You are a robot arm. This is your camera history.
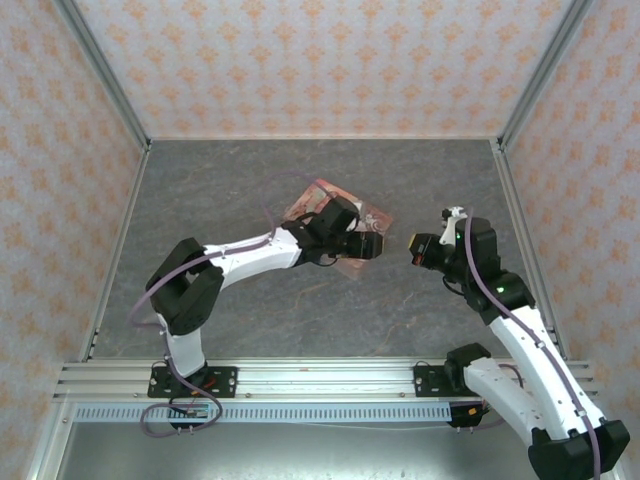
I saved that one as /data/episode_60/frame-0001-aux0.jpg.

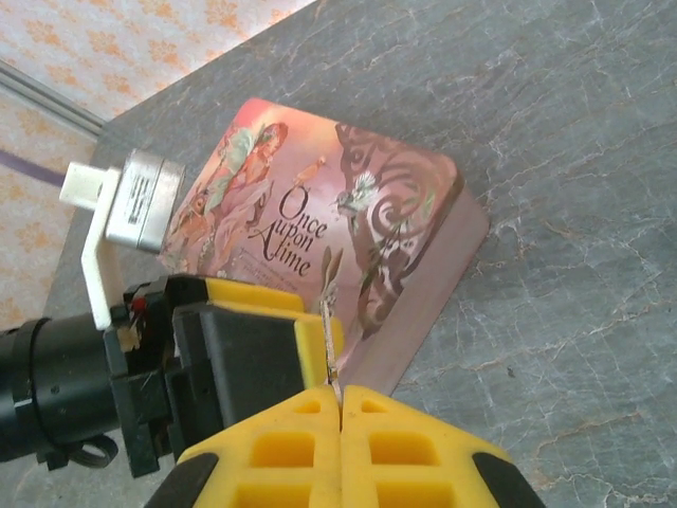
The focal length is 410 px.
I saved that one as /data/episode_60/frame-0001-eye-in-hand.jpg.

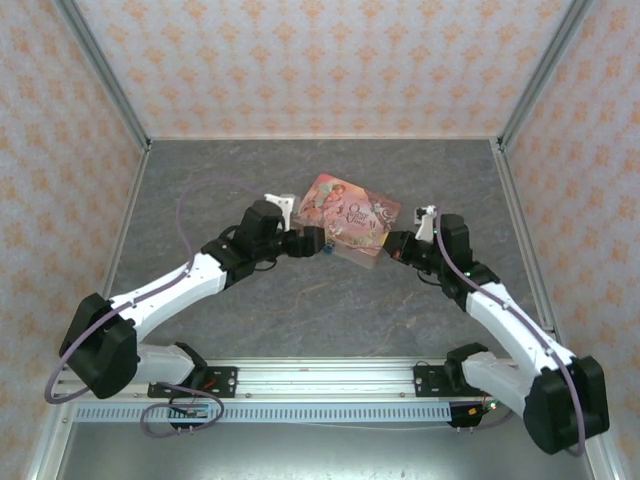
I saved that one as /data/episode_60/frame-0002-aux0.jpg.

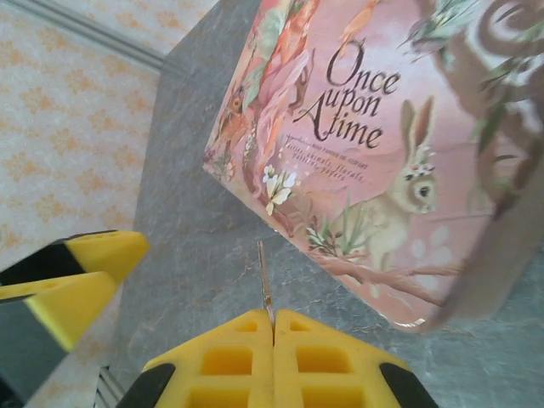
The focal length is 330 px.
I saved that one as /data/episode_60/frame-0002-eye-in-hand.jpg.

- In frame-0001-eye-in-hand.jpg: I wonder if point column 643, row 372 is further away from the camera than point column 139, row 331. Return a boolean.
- True
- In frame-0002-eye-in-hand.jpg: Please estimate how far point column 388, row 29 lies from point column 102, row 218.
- 734 mm.
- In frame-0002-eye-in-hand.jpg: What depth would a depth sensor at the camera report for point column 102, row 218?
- 741 mm.
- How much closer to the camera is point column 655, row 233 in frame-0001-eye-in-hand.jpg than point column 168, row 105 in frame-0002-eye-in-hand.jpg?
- 445 mm.
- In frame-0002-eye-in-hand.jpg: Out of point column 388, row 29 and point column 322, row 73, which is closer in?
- Point column 388, row 29.
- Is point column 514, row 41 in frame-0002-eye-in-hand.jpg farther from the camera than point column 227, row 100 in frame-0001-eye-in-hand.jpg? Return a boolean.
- False
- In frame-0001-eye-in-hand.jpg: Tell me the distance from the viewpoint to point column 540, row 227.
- 288 mm.
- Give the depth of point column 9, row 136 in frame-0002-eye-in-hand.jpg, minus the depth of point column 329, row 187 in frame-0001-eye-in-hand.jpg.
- 353 mm.
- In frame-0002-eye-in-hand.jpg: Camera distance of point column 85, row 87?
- 739 mm.
